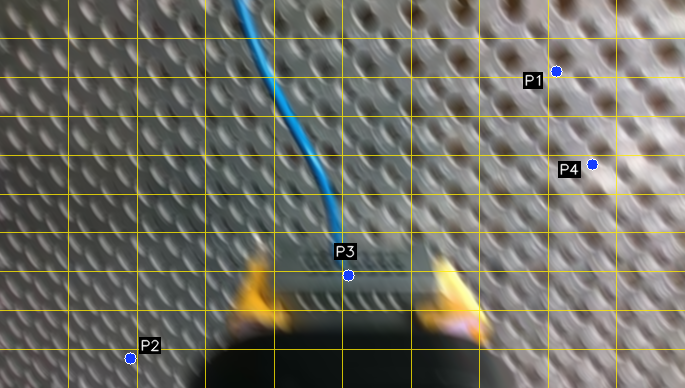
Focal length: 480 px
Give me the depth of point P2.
~301 mm
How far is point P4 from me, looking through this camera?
~214 mm
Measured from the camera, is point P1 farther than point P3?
yes
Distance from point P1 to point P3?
~139 mm
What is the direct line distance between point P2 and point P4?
~279 mm
